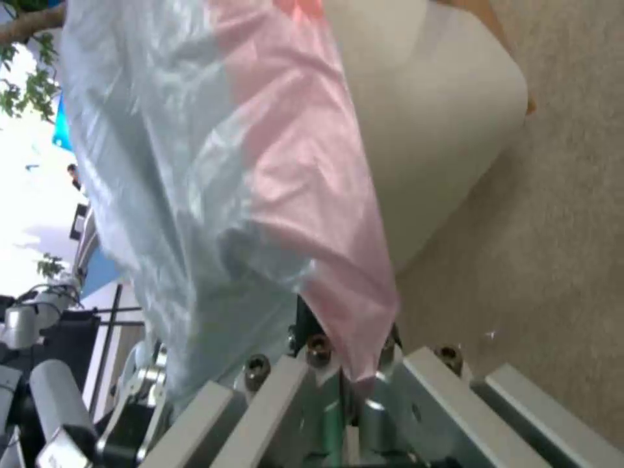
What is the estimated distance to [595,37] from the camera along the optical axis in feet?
1.313

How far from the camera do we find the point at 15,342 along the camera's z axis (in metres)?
1.055

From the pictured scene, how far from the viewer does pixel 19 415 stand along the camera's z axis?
128.8 centimetres

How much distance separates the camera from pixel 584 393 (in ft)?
1.125

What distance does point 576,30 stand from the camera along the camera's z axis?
0.418 meters

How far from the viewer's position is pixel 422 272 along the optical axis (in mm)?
563

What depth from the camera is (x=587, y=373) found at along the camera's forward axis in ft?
1.130
